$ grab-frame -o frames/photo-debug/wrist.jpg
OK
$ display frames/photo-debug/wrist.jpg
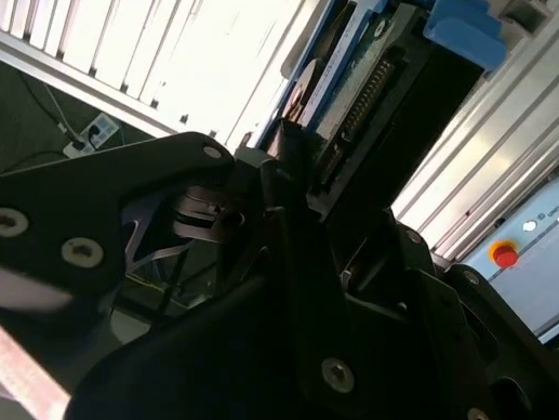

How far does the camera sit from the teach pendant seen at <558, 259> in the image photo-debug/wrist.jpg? 58.1 centimetres.
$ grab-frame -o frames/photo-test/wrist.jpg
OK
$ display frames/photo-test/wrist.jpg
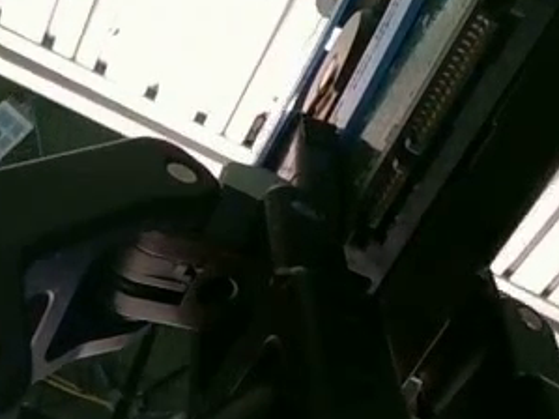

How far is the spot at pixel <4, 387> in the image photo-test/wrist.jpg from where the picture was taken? 6.9 centimetres.
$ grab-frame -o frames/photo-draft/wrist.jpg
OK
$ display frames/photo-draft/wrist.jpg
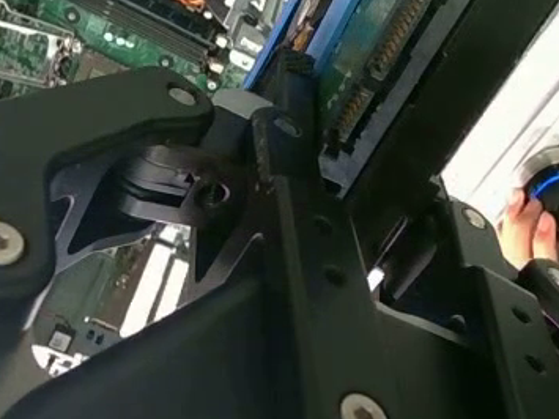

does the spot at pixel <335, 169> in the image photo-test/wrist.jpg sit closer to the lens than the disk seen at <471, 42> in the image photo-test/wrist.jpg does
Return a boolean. False
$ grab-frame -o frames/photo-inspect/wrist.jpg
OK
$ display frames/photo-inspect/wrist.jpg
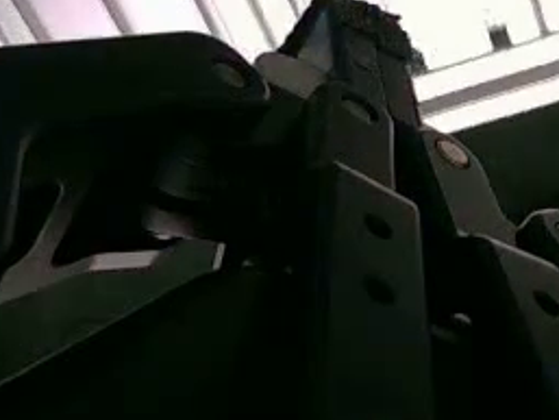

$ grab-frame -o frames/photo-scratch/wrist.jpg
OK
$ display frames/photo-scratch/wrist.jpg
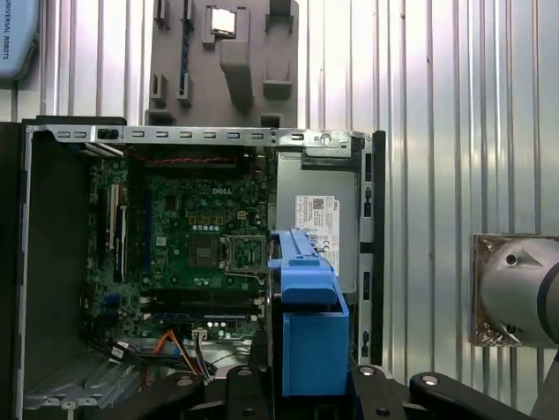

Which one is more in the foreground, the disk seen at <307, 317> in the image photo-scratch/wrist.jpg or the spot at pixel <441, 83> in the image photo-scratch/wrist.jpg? The disk seen at <307, 317> in the image photo-scratch/wrist.jpg.
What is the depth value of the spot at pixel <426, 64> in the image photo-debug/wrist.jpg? 9.6 centimetres.
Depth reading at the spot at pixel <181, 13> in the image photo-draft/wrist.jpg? 42.9 centimetres.
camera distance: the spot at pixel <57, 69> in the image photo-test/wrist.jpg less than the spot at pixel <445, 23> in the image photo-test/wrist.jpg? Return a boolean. False
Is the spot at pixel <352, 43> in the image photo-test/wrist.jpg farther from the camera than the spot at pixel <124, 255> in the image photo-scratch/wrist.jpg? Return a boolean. False
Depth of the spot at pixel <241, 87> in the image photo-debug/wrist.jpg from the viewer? 51.5 centimetres.
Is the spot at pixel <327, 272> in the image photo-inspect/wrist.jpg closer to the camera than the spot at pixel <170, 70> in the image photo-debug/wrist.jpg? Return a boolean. True
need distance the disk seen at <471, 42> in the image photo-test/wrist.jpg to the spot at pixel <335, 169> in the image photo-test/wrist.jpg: 4.1 centimetres.
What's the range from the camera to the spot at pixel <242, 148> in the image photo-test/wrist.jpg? 57.5 centimetres.
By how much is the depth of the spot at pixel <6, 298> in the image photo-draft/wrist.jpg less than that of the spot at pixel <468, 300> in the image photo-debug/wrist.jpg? 4.6 centimetres.
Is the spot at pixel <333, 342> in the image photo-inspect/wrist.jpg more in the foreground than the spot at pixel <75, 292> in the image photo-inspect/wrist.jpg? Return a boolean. True
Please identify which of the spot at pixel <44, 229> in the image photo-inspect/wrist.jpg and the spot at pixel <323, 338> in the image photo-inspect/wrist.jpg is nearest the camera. The spot at pixel <323, 338> in the image photo-inspect/wrist.jpg.
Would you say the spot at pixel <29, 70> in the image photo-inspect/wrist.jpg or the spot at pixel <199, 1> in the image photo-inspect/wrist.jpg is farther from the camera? The spot at pixel <199, 1> in the image photo-inspect/wrist.jpg.
